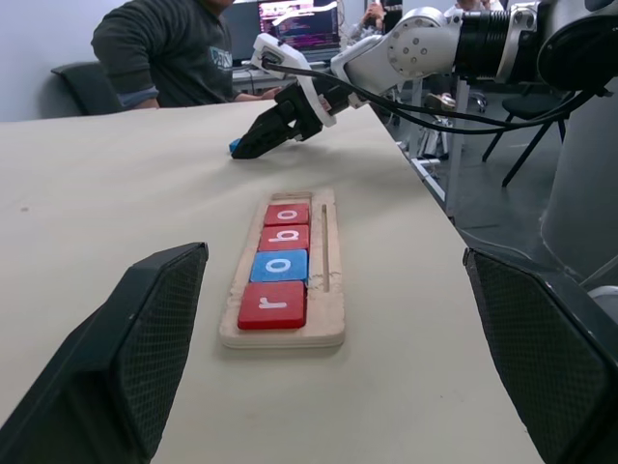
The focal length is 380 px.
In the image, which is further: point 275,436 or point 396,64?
point 396,64

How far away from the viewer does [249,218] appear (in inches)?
11.62

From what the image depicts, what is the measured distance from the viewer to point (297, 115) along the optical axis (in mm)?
403

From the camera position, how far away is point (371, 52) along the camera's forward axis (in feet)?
1.178

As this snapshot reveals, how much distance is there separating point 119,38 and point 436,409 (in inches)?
41.59

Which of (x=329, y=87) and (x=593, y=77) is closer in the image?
(x=593, y=77)

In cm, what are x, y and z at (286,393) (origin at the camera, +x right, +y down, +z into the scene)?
(-1.0, 6.6, 15.6)

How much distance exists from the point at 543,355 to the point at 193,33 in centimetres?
116.4

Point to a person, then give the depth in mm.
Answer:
(165, 48), 996 mm

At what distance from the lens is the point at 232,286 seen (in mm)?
210

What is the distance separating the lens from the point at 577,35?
0.270m

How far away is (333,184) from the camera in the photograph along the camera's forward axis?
345mm

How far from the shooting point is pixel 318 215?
0.925 feet

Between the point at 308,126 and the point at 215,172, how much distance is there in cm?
10.9

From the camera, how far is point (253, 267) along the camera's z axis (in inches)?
8.58

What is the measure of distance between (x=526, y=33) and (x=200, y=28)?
0.962 m

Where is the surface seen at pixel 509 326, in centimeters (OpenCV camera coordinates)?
(4.2, 2.0, 7.9)

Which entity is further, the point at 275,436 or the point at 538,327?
the point at 275,436
